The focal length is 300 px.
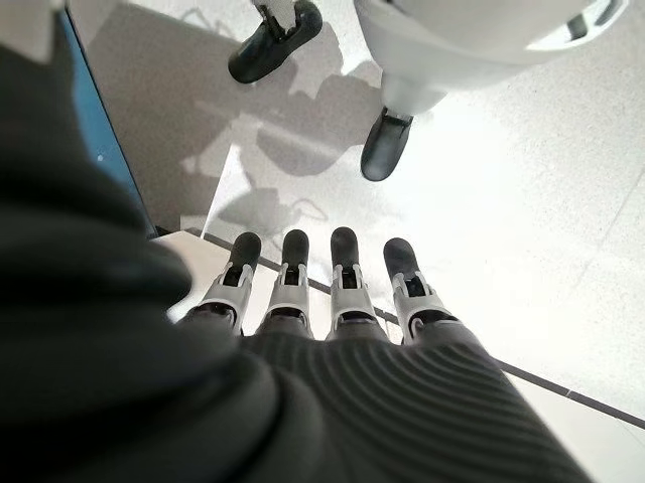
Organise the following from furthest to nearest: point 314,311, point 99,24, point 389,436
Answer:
point 99,24 → point 314,311 → point 389,436

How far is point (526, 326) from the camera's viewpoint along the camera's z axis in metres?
0.571

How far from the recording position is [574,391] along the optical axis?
57.1 cm

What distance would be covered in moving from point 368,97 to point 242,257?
51.4cm

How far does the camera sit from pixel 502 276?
563 millimetres

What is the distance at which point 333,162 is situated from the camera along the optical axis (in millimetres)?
573

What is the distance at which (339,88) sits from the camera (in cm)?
54.6

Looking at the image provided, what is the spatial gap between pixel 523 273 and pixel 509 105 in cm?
29.8

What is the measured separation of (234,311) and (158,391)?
1.94 inches

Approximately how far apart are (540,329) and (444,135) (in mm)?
408

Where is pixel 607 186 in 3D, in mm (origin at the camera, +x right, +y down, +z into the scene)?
(527, -96, 502)

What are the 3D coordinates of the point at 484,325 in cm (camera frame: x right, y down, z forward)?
(36.4, 15.9, 58.4)

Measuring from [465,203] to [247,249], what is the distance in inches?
21.12

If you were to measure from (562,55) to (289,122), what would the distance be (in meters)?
0.460

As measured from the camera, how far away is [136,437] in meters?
0.044

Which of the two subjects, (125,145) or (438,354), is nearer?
(438,354)

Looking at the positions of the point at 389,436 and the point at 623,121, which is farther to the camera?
the point at 623,121

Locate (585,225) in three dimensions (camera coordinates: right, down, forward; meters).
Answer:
(0.503, -0.031, 0.521)

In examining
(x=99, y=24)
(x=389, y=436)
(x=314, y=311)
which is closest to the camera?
(x=389, y=436)

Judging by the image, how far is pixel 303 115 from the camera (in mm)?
566

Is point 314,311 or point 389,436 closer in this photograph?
point 389,436

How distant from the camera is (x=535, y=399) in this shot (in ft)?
1.465

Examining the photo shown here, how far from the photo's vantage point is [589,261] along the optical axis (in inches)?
20.88
